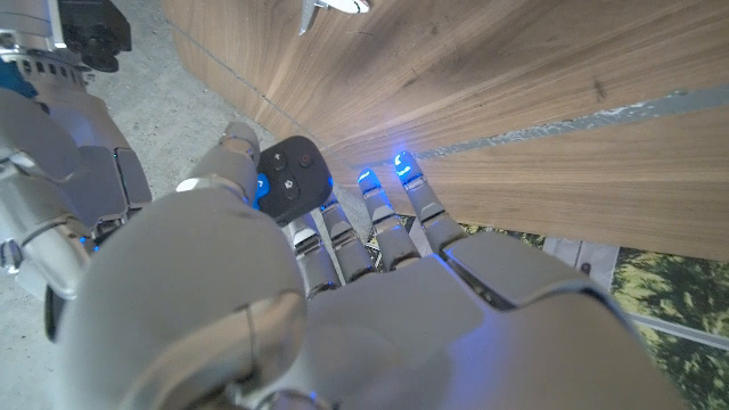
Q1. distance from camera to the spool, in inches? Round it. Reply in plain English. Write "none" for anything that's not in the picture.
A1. none

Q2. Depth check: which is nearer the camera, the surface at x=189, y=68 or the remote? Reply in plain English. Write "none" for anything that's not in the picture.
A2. Going with the remote.

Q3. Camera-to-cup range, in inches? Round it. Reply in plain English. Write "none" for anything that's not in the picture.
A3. none

